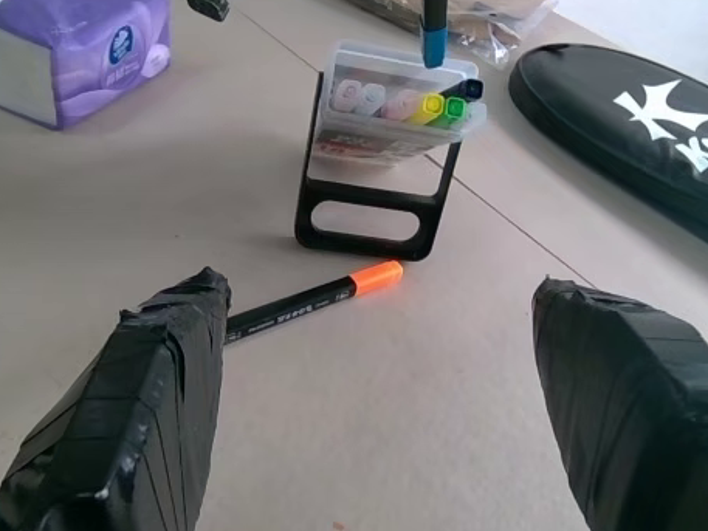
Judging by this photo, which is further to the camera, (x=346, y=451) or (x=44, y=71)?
(x=44, y=71)

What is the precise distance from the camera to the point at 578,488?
0.085 meters

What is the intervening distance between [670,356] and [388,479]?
0.172 m

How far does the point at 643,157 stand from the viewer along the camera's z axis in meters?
0.395

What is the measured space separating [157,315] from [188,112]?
0.313 meters

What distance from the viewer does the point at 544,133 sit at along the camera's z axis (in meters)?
0.443

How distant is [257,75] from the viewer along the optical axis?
1.352ft

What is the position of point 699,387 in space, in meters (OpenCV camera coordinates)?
(0.036, 0.013, 0.065)

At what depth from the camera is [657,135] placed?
1.358 feet

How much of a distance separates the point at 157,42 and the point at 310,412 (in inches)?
10.50

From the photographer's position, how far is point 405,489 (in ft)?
0.736

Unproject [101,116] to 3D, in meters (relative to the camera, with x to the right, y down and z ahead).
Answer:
(-0.147, -0.087, 0.344)

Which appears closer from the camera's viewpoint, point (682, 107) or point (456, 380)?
point (456, 380)

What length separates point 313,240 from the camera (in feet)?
0.987

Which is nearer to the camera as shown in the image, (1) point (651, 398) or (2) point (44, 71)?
(1) point (651, 398)

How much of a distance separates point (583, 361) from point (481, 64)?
0.471m

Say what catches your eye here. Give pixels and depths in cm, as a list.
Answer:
- purple tissue pack (54, 41): 30.1 cm

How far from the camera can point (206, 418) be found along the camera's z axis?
8.5 cm
